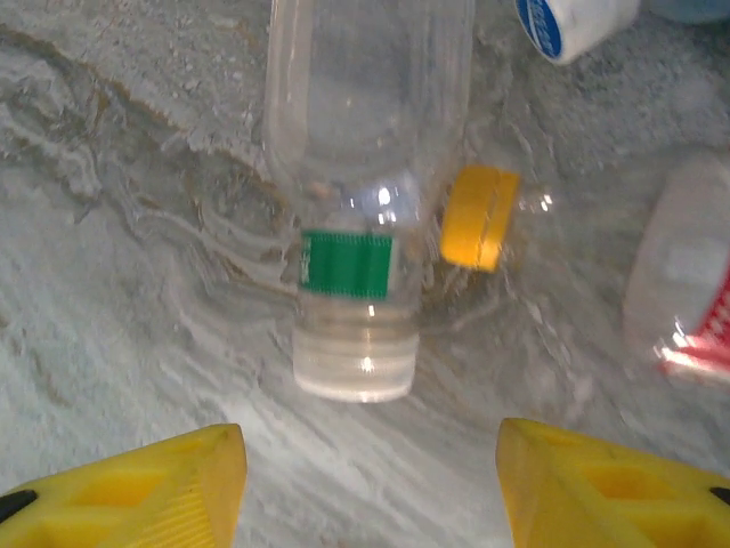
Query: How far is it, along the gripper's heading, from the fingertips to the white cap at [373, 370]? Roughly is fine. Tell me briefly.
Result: 4 cm forward.
